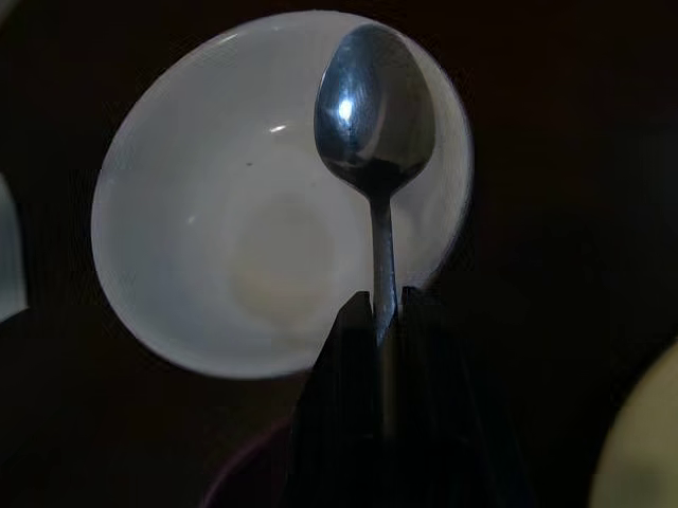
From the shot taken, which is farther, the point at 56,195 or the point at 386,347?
the point at 56,195

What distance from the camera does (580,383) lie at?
14.3cm

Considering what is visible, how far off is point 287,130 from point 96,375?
138mm

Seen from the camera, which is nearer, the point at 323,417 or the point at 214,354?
the point at 323,417

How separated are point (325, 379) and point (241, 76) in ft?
0.496

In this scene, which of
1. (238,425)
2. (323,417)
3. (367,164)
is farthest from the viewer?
(238,425)

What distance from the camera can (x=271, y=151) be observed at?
0.192m

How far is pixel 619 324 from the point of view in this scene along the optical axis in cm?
14.6

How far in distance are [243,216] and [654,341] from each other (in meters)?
0.160

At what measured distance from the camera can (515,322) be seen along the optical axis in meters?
0.153

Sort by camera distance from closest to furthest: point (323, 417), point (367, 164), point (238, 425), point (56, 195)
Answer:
point (323, 417) → point (367, 164) → point (238, 425) → point (56, 195)

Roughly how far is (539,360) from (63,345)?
0.203 meters

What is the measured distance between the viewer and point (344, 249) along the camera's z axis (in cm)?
17.4

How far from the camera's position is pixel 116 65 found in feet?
0.847

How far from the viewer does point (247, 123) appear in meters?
0.192

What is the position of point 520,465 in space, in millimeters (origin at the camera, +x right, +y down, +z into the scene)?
(26, 31, 62)

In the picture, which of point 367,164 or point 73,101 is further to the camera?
point 73,101

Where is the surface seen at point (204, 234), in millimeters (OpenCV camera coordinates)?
(-58, -6, 185)

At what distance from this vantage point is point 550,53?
0.180m

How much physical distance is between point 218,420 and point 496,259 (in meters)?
0.124

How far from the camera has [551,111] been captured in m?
0.172

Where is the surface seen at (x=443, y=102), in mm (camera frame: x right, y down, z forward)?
(37, -51, 150)

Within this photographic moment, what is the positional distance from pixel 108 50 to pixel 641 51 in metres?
0.284
